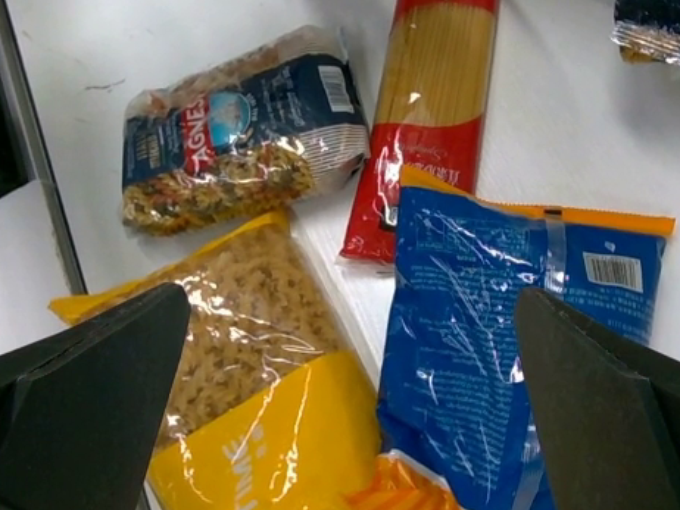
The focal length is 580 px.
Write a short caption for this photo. Several packages of food lie on a white surface beneath the dark fingers of a gripper.
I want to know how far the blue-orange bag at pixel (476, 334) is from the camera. About 353 mm from the camera.
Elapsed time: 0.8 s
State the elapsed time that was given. 0.8 s
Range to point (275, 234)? 427 mm from the camera.
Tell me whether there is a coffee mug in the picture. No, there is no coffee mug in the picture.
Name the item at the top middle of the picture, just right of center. a red package of spaghetti
